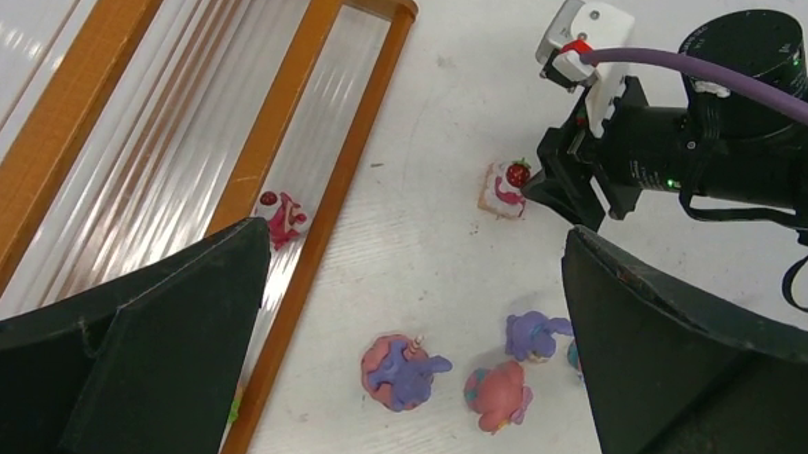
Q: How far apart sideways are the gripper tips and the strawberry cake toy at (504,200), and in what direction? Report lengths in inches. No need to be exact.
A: 3 inches to the right, more or less.
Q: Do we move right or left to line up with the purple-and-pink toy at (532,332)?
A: Right, I think.
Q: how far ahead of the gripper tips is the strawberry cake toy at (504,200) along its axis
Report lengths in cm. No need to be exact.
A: Still 23 centimetres.
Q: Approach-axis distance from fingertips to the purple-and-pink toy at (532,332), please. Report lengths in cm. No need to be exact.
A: 10 centimetres in the pointing direction.
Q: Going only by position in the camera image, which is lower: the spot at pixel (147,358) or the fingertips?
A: In the camera image, the spot at pixel (147,358) appears lower than the fingertips.
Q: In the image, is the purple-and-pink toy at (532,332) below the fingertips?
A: Yes.
